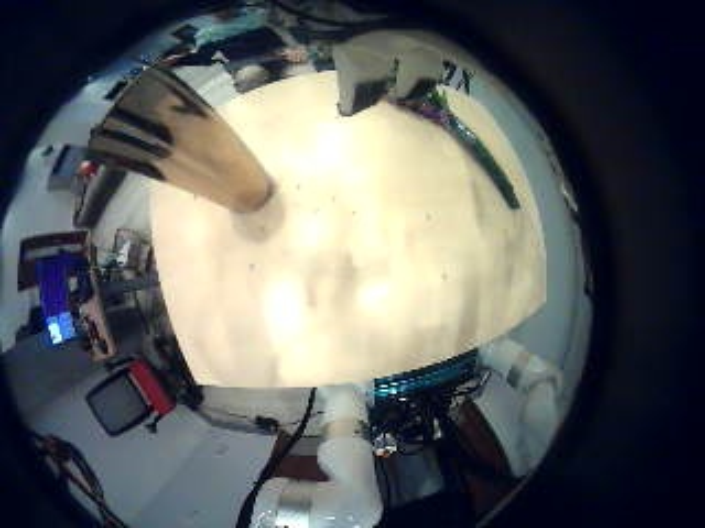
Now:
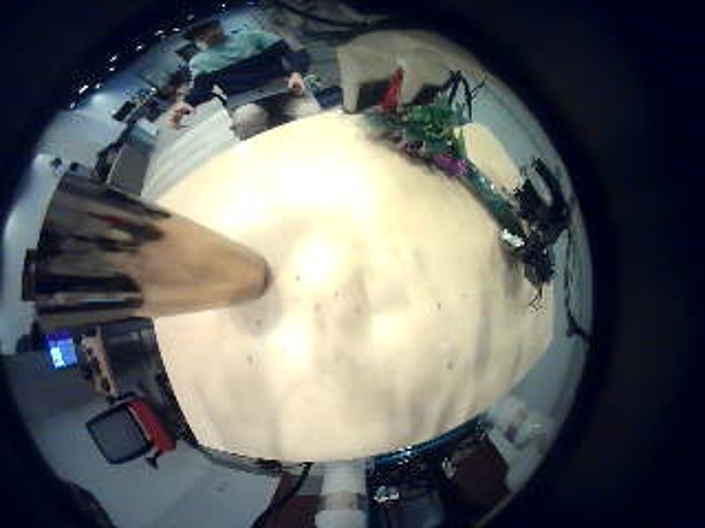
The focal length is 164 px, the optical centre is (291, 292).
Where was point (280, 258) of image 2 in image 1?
[282, 172]
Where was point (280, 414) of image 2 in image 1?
[280, 328]
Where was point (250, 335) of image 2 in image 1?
[252, 242]
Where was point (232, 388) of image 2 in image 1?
[232, 304]
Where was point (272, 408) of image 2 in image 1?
[272, 321]
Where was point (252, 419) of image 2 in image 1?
[251, 338]
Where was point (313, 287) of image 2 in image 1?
[313, 194]
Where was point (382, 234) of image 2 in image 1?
[373, 155]
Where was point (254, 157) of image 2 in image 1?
[260, 101]
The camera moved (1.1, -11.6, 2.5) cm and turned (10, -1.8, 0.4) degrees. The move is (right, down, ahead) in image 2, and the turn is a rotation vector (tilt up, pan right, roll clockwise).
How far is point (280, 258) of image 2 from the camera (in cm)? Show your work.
In image 1: (282, 172)
Lens distortion: too large to triangulate
Depth ≈ 27.6 cm
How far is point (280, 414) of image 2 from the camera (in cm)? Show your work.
In image 1: (280, 328)
Lens distortion: too large to triangulate
Depth ≈ 27.8 cm
